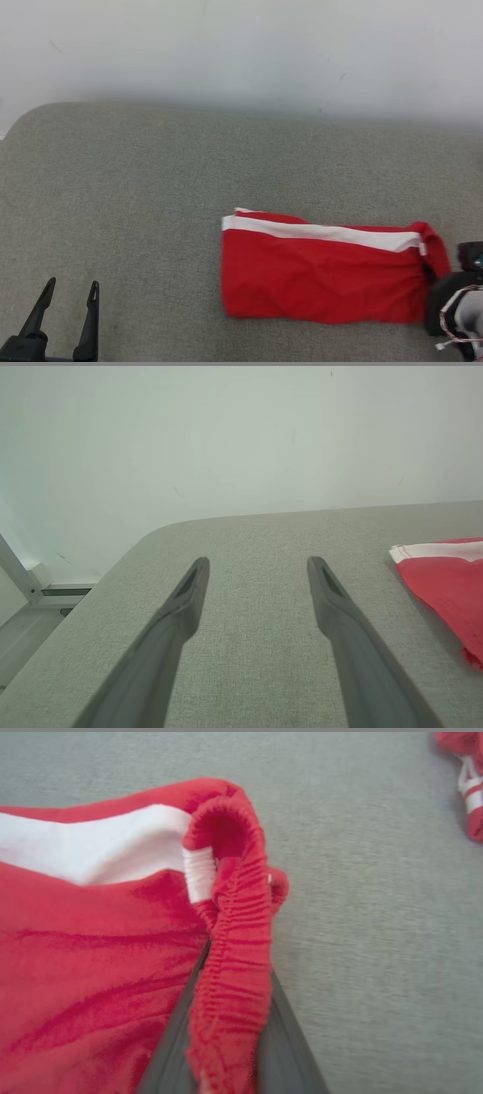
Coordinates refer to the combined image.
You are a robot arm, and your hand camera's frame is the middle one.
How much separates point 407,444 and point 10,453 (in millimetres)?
1064

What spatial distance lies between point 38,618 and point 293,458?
99.3 centimetres

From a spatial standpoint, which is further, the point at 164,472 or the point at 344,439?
the point at 164,472

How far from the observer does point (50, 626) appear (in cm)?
85.8

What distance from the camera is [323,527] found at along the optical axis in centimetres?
40.7

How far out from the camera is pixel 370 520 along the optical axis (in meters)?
0.41

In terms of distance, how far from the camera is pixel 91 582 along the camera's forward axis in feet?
2.93

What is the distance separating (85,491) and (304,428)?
2.066 feet

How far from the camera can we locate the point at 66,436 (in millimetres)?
665

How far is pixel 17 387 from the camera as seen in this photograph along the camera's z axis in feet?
2.04

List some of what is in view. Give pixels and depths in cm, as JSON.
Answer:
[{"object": "wall", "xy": [255, 441], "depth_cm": 60.6}]

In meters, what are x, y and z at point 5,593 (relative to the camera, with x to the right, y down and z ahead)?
(-0.744, 0.146, 0.770)

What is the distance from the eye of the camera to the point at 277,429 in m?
0.59

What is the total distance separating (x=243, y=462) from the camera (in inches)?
24.88

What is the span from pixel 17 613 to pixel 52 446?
55.4 centimetres

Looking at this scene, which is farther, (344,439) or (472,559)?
(344,439)

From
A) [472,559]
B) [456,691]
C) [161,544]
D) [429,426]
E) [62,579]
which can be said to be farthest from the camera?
[62,579]

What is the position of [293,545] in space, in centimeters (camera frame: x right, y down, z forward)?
(7.9, -0.2, 36.8)
